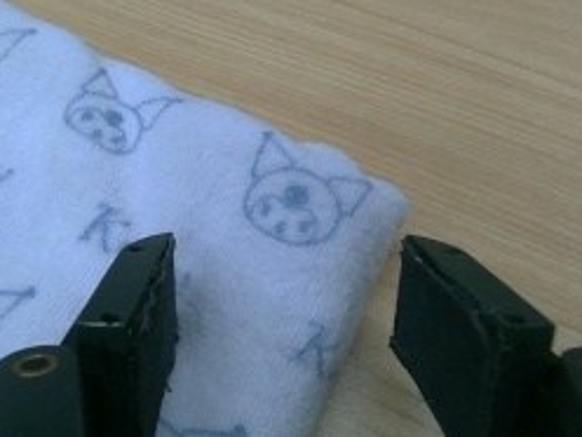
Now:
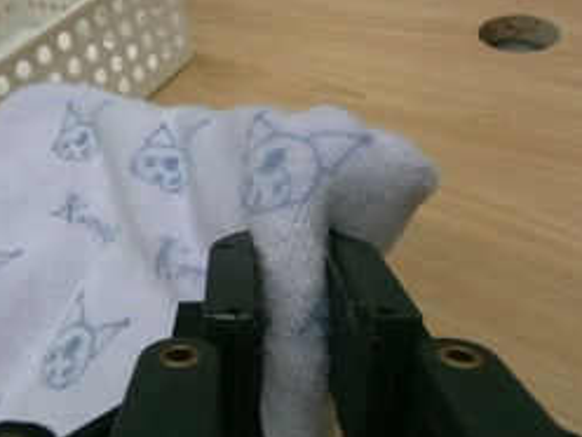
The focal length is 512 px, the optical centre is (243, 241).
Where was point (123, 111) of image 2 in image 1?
moved
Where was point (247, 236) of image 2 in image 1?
moved
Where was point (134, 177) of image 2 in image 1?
moved
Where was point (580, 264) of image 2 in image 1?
[541, 105]
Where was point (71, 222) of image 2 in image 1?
moved
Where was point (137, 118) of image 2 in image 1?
moved
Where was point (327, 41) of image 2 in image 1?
out of view
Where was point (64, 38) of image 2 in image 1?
out of view
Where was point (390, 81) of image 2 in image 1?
out of view
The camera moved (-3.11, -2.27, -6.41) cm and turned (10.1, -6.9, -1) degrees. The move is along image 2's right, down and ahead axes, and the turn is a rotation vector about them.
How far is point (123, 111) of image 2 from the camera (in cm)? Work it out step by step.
Same point in image 1: it moved, so can't triangulate
Depth by eye ≈ 17.5 cm
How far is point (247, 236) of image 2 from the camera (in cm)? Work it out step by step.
Same point in image 1: it moved, so can't triangulate
Depth by eye ≈ 9.9 cm
